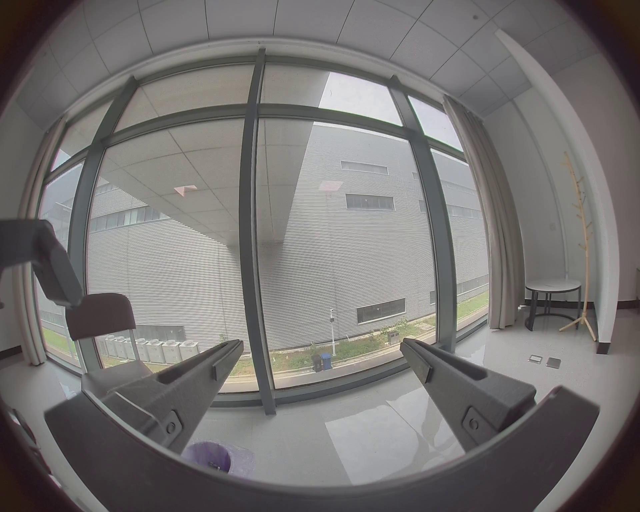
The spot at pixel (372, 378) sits 101.4 cm from the camera.
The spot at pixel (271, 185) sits 103.9 cm from the camera.
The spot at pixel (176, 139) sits 85.5 cm from the camera.
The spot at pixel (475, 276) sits 138.2 cm from the camera.
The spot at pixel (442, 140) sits 139.9 cm from the camera.
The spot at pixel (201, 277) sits 90.4 cm from the camera.
